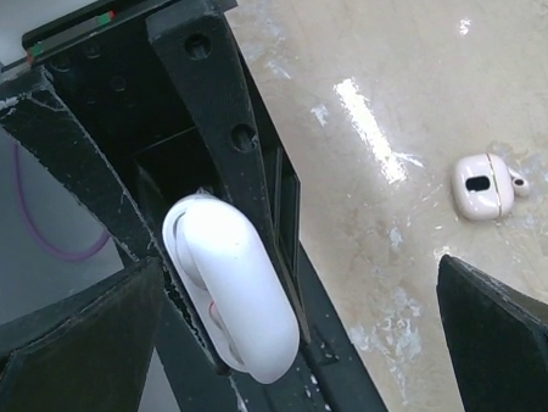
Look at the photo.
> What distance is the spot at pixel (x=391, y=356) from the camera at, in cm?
Roughly 37.6cm
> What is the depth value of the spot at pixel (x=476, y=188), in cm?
Roughly 37.0cm
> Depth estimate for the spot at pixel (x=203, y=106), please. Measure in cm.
Roughly 15.3cm
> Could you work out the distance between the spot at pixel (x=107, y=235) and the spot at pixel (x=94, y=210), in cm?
Roughly 29.2cm
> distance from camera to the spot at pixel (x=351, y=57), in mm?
Roughly 443mm
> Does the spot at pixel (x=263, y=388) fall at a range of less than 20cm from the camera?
No
